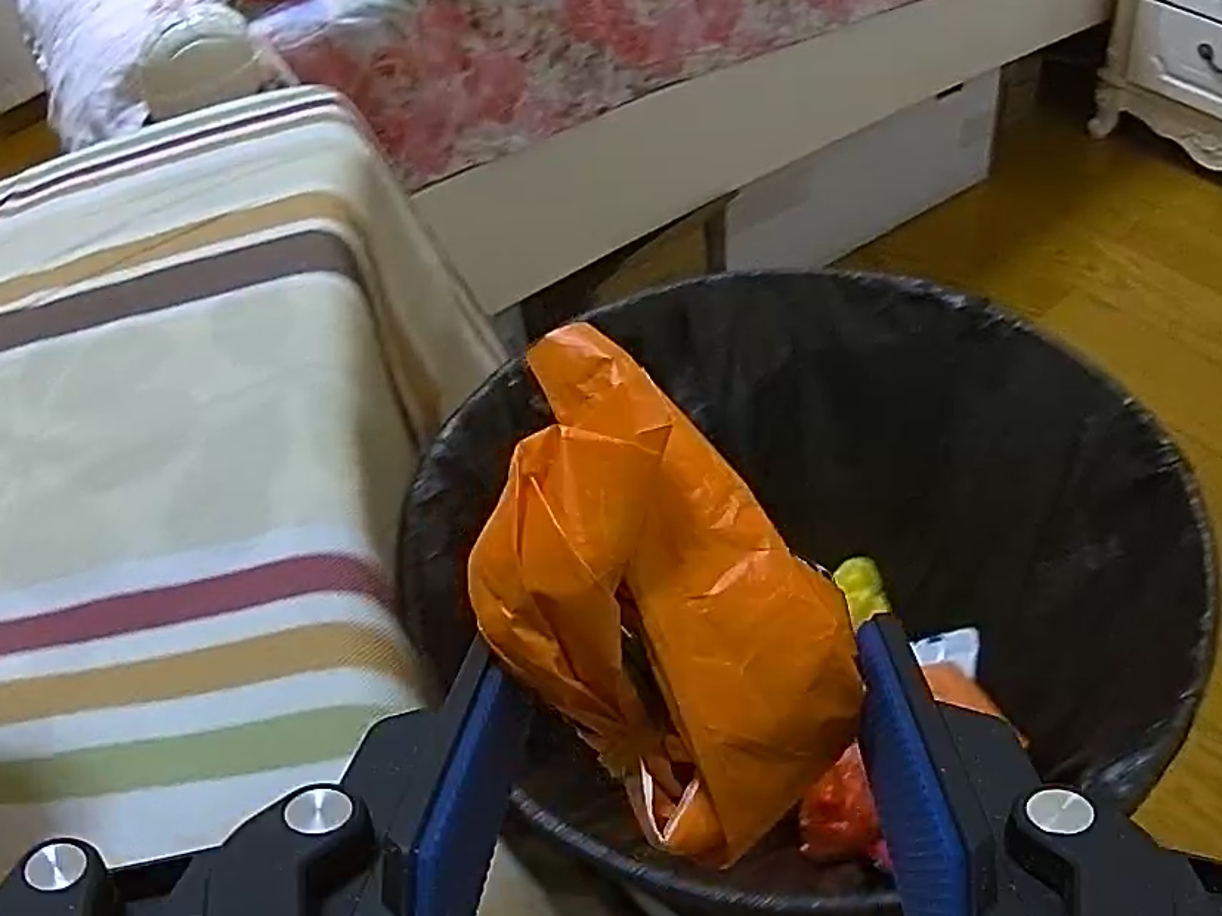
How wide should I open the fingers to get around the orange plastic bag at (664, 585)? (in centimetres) 3.5 centimetres or so.
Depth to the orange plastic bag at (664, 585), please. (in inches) Close to 4.1 inches.
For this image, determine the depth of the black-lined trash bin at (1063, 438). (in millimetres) Close to 341 millimetres.
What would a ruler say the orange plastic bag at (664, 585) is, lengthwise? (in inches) My estimate is 2.2 inches.
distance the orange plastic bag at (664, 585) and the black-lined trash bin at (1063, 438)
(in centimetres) approx 28.0 centimetres
